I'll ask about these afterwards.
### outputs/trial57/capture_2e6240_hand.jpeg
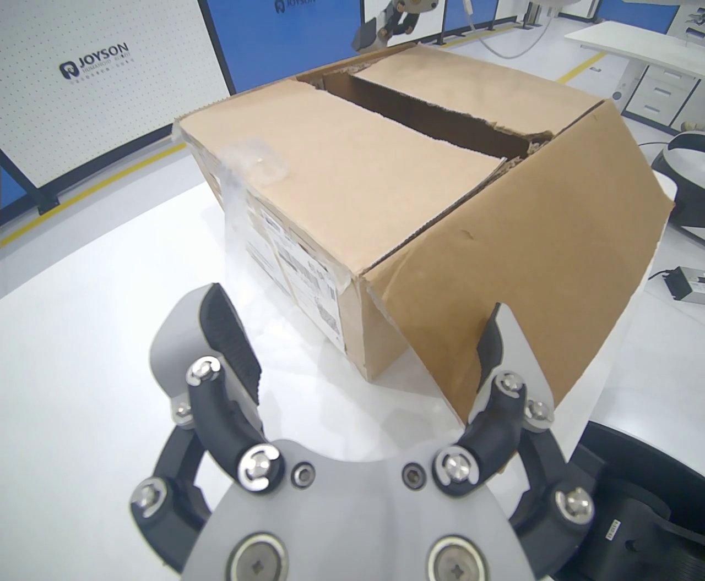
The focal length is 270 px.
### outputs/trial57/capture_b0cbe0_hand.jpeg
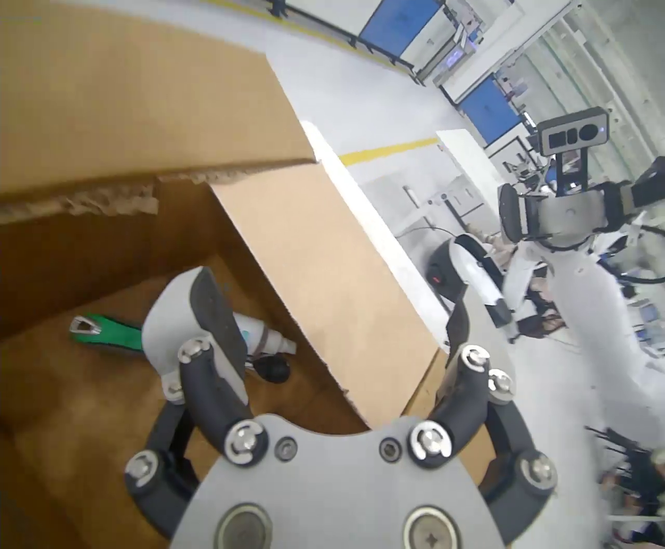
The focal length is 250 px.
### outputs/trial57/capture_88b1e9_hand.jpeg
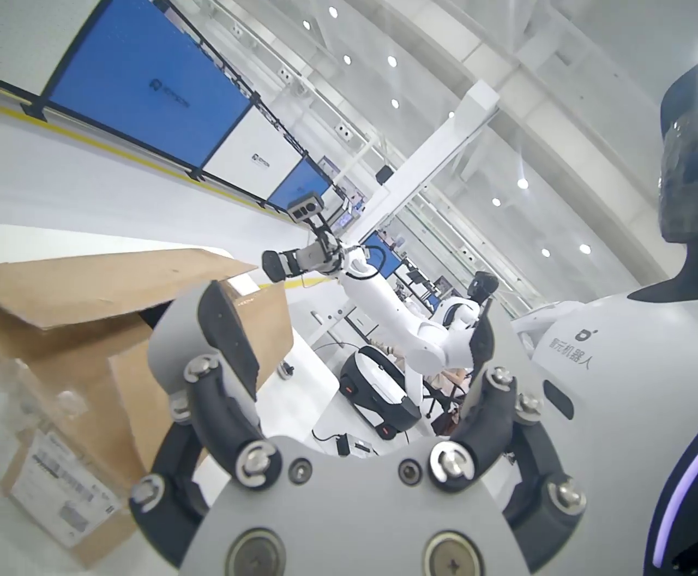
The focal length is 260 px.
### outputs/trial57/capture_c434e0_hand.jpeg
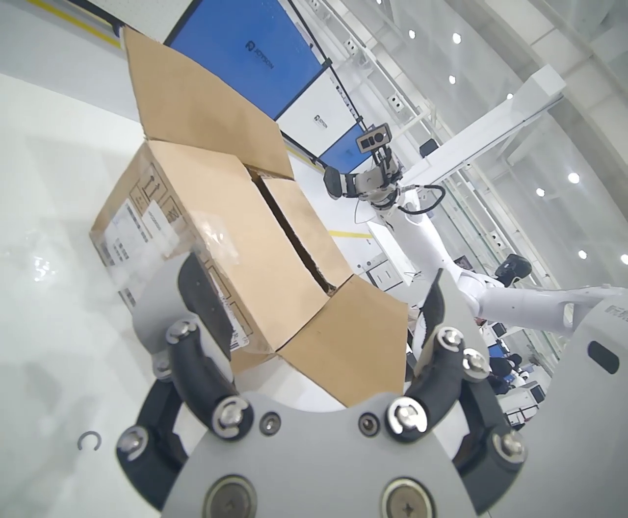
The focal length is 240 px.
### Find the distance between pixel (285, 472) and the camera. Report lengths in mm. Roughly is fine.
Somewhere near 51 mm.

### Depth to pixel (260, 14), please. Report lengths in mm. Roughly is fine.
The camera is 1880 mm from pixel (260, 14).

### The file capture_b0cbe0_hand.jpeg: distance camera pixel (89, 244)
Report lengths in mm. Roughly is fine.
Roughly 156 mm.

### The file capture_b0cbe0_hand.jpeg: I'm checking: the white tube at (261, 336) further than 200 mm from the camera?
yep

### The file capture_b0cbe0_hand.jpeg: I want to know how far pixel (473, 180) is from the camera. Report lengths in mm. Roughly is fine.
Approximately 1234 mm.

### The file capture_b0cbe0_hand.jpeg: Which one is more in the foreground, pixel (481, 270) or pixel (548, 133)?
Should be pixel (548, 133).

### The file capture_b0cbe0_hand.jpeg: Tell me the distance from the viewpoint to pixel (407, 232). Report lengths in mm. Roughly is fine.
The depth is 1959 mm.

